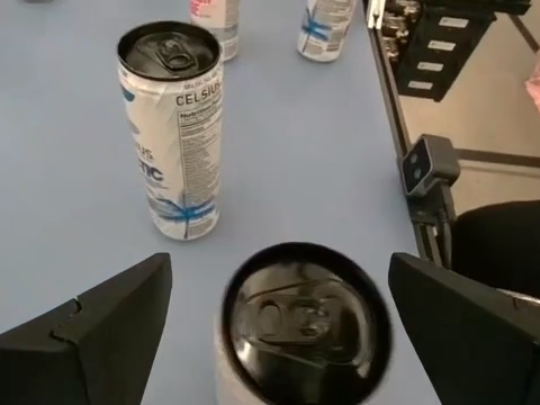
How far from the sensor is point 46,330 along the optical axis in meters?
0.059

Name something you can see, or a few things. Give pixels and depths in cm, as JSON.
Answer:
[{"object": "can", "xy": [303, 322], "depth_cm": 11.7}]

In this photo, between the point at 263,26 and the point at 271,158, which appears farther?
the point at 263,26

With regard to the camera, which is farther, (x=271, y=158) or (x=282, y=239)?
(x=271, y=158)

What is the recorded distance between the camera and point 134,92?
0.596ft

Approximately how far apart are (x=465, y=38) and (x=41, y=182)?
3.058 feet

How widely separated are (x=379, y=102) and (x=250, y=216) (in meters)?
0.254

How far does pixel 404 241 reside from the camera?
339 millimetres

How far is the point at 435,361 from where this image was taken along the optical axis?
8.7 cm

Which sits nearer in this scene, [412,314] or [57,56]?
[412,314]

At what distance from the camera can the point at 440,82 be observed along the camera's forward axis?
96.7cm

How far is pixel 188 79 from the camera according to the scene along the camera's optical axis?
0.593 feet

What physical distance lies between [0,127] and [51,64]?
0.376 ft

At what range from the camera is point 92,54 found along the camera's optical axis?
436 mm

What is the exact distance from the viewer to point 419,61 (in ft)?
2.957

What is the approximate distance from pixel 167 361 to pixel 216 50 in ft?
0.655

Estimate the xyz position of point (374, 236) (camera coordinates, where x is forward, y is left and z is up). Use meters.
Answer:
(0.338, -0.094, -0.031)

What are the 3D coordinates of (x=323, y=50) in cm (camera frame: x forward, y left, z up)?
(48.2, -6.9, 19.9)
